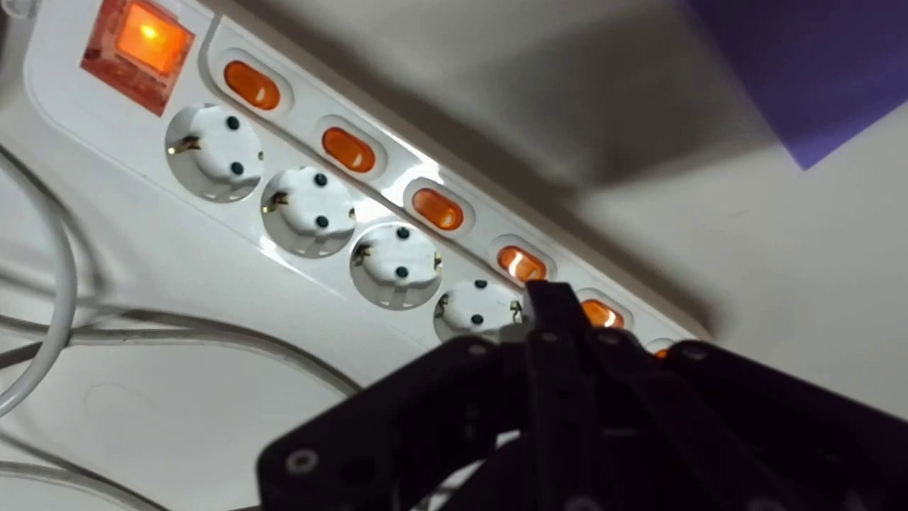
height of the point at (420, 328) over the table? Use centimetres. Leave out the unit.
4.3

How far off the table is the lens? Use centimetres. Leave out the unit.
23.3

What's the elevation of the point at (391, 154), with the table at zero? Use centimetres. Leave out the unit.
4.1

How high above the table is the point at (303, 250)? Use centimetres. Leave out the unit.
3.8

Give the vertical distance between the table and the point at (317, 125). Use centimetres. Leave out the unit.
3.9

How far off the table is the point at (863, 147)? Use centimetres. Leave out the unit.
0.0

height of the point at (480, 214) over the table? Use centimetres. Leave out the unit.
4.2

